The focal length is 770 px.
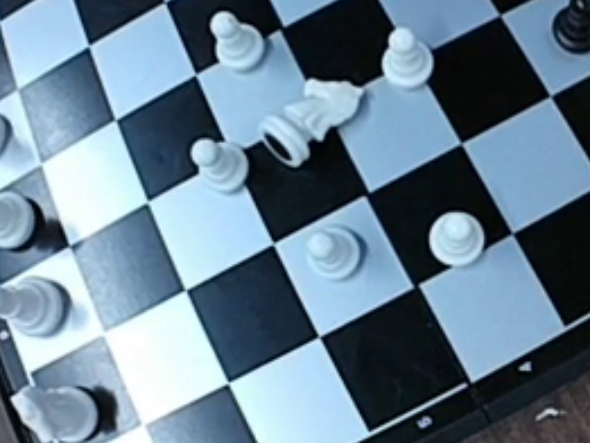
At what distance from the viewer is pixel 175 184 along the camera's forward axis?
0.805 feet

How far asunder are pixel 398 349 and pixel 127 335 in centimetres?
8.5

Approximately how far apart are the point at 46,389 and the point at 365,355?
106 millimetres

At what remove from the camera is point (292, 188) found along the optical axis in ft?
0.77

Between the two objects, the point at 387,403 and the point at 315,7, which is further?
the point at 315,7

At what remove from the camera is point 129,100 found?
255 mm

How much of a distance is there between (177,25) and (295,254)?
0.09 metres

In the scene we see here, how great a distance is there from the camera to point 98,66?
0.854ft

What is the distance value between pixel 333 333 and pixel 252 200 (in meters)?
0.05

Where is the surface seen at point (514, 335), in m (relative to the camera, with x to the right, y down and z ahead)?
(0.062, 0.033, 0.214)

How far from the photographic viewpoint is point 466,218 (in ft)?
0.71

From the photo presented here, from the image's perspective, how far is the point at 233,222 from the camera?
23.9 centimetres

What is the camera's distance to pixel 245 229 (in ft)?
0.78

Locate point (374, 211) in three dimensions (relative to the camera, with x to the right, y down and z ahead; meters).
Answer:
(0.024, -0.003, 0.229)

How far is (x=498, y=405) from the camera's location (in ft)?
0.70

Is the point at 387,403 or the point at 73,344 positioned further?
the point at 73,344

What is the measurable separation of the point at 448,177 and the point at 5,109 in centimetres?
16.0

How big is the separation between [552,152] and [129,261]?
13.6 centimetres

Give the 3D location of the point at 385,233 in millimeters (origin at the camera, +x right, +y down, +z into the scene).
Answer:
(27, 4, 227)

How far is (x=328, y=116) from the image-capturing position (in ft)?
0.75
